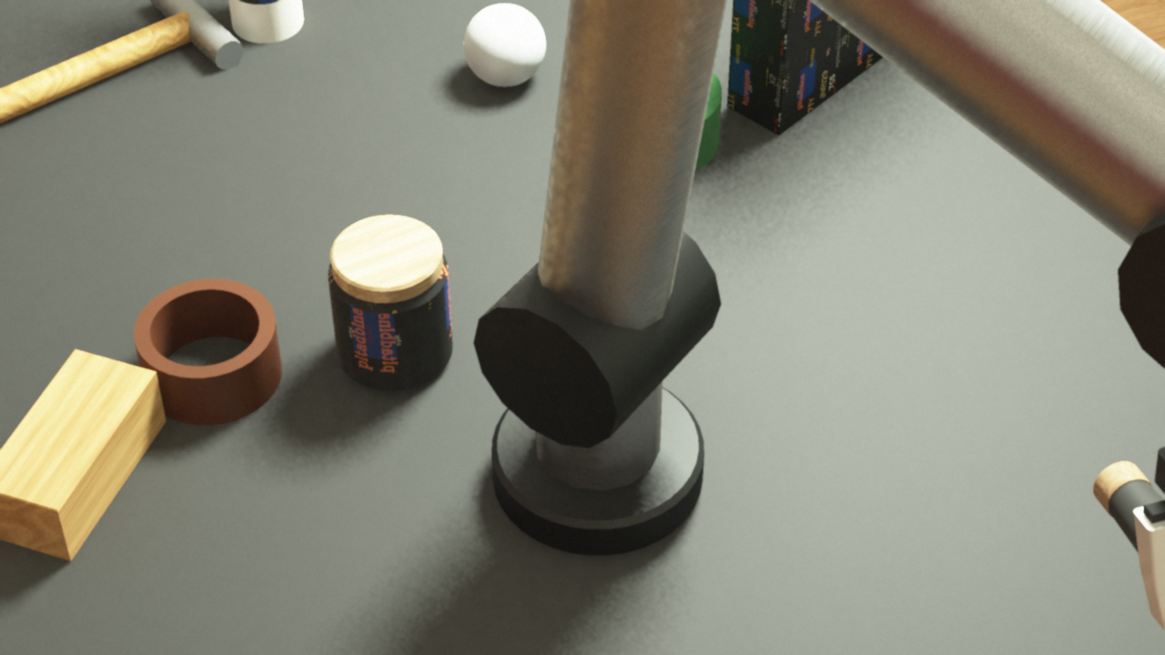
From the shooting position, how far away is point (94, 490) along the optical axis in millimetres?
1447

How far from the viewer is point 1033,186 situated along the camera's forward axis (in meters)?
1.703

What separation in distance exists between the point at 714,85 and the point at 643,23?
1.886 feet

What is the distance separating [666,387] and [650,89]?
410 mm

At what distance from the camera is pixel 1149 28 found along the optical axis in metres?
2.830

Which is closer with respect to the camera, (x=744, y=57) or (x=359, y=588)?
(x=359, y=588)

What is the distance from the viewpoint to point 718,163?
172.3cm

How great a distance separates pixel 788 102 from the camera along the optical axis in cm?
172.9

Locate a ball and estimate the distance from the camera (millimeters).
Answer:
(504, 45), 1743 millimeters

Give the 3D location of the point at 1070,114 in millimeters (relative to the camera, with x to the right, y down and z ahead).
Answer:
(230, -101, 1034)

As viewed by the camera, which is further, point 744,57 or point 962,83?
point 744,57

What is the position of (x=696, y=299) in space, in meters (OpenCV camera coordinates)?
(0.072, -0.017, 1.373)

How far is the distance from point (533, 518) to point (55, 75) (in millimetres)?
609

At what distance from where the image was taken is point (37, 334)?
62.62 inches

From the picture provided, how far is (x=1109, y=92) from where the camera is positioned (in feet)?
3.379

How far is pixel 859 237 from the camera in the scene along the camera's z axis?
1661mm

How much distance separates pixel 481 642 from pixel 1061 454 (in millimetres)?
424

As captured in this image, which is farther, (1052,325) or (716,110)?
(716,110)
